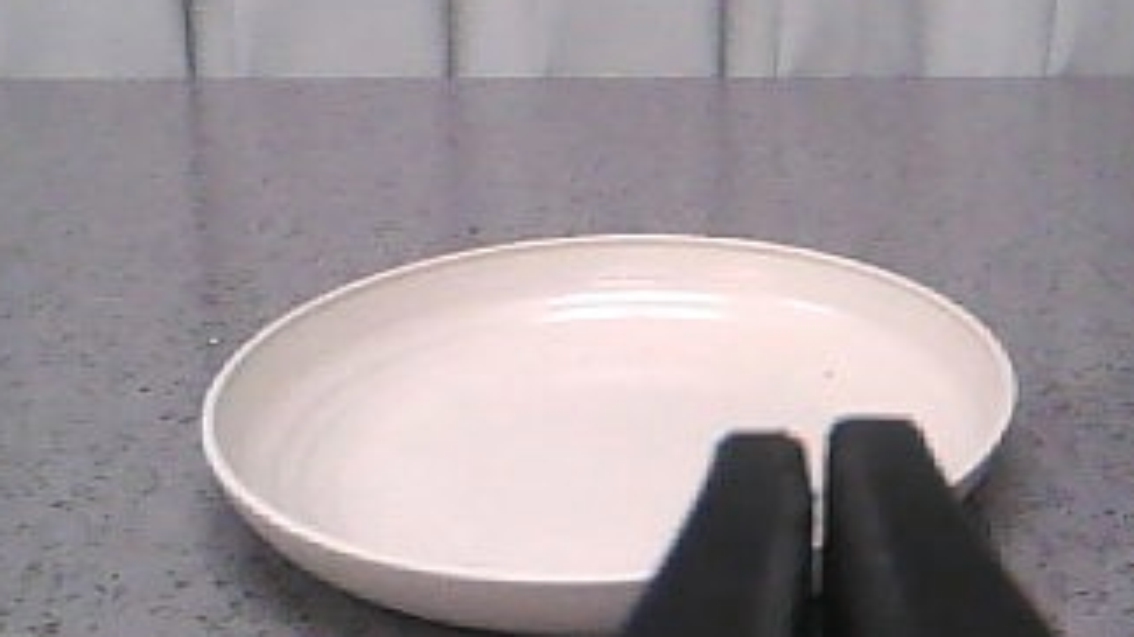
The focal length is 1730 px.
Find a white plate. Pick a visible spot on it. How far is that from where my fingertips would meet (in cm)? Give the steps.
Where the fingertips would meet: at (812, 540), depth ≈ 12.0 cm
White plate: at (474, 439), depth ≈ 43.6 cm
Forward = object depth - fingertip depth = 43.6 - 12.0 = 31.6 cm
Right of the fingertips ≈ -8.4 cm
Down from the fingertips ≈ 5.3 cm
Total distance = √(forward² + right² + down²) = √(31.6² + (-8.4)² + 5.3²) = 33.1 cm
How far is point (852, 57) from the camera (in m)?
0.831
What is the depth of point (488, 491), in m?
0.410
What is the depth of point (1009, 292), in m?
0.557
